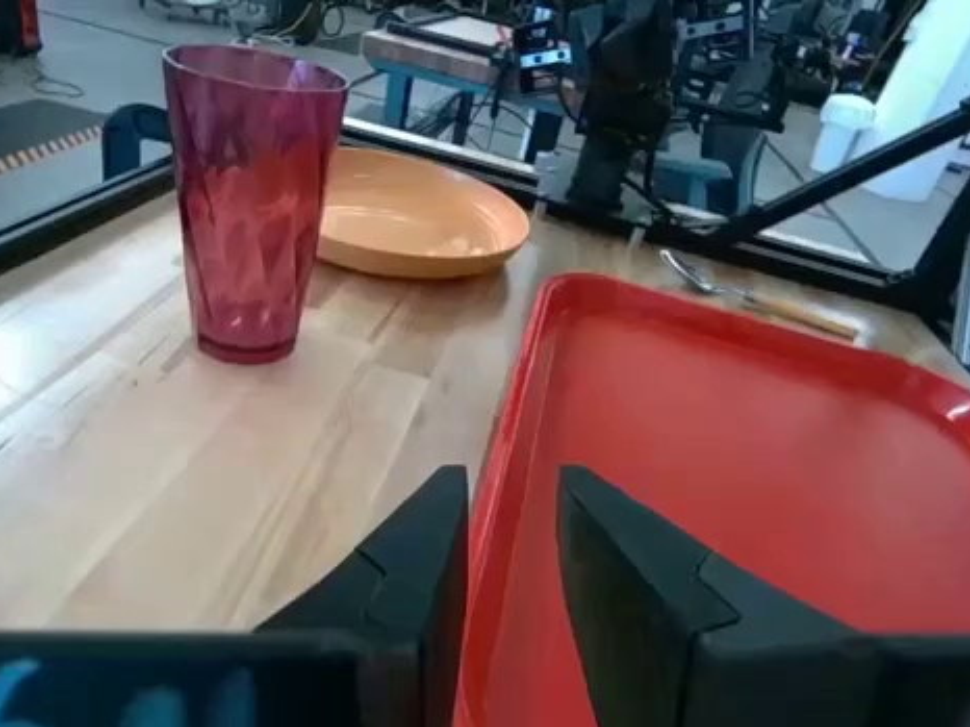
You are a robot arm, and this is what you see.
Query: If you want to line up with the cup at 257,103, is it a left or a right move?
1: left 2: right
Result: 1
Query: wrist cam: the cup at 257,103 above or below the jaws' center line, how far
1: 7 centimeters down 2: 7 centimeters up
Result: 2
Query: How far must the end effector move forward until its tips are level with the cup at 257,103?
1: 39 centimeters 2: 15 centimeters 3: 24 centimeters 4: 9 centimeters
Result: 3
